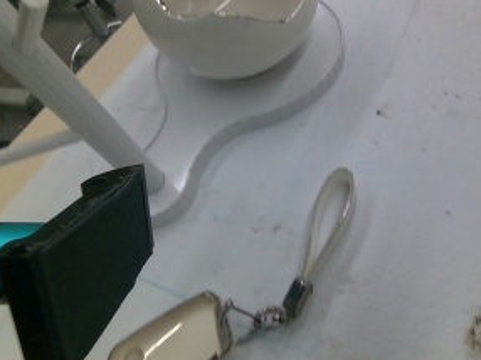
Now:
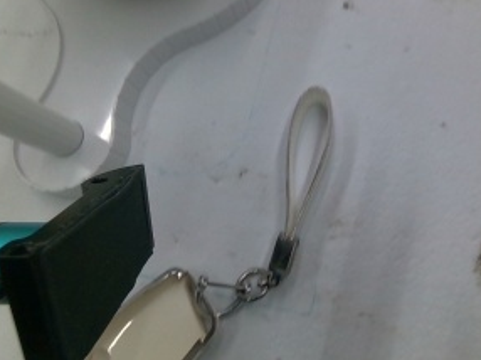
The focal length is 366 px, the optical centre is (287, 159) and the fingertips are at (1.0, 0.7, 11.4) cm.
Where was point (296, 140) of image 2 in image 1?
[323, 208]
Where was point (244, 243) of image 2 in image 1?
[268, 284]
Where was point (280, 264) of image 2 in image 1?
[292, 300]
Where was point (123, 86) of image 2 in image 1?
[200, 151]
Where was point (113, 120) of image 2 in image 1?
[188, 173]
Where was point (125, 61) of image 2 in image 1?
[205, 133]
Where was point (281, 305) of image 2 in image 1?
[289, 342]
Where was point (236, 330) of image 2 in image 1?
[247, 356]
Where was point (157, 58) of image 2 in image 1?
[229, 134]
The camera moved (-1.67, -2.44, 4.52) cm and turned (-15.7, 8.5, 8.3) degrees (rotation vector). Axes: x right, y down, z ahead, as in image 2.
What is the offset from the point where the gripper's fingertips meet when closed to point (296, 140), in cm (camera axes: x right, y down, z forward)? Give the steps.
Match in image 1: (323, 208)
Lens distortion: small
Corrected for the turn = (323, 208) rotated by (15.7, -8.5, -8.3) degrees = (268, 105)
Shift in y = 105 − 140 = -35 px
Pixels from centre = 105 − 159 = -54 px
Depth = (focal length × move down − pixels from centre × move ahead) ÷ shift = (366 × (-2.44) − (-54) × 4.52) ÷ (-35) = (-893.04 − (-244.08)) ÷ (-35) = -648.96 ÷ (-35) = 18.5 cm
Right of the camera = (x − centre x) × depth ÷ focal length = (296 − 287) × 18.5 ÷ 366 = 0.5 cm
Down from the camera = (y − centre y) × depth ÷ focal length = (140 − 159) × 18.5 ÷ 366 = -1.0 cm
From the fingertips = (right, down, depth) − fingertips = (0.5, -1.0, 18.5) − (1.0, 0.7, 11.4) = (-0.5, -1.7, 7.1) cm
Between the fingers? no
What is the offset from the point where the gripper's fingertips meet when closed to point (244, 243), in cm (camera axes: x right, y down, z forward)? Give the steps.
Match in image 1: (268, 284)
Lens distortion: small
Corrected for the turn = (268, 284) rotated by (15.7, -8.5, -8.3) degrees = (226, 186)
Shift in y = 186 − 243 = -57 px
Pixels from centre = 186 − 159 = 27 px
Depth = (focal length × move down − pixels from centre × move ahead) ÷ shift = (366 × (-2.44) − 27 × 4.52) ÷ (-57) = (-893.04 − 122.04) ÷ (-57) = -1015.08 ÷ (-57) = 17.8 cm
Right of the camera = (x − centre x) × depth ÷ focal length = (244 − 287) × 17.8 ÷ 366 = -2.1 cm
Down from the camera = (y − centre y) × depth ÷ focal length = (243 − 159) × 17.8 ÷ 366 = 4.1 cm
From the fingertips = (right, down, depth) − fingertips = (-2.1, 4.1, 17.8) − (1.0, 0.7, 11.4) = (-3.1, 3.4, 6.4) cm
Between the fingers? no
